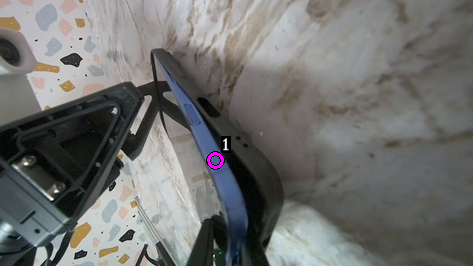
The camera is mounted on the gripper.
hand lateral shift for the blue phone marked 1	0.004 m left
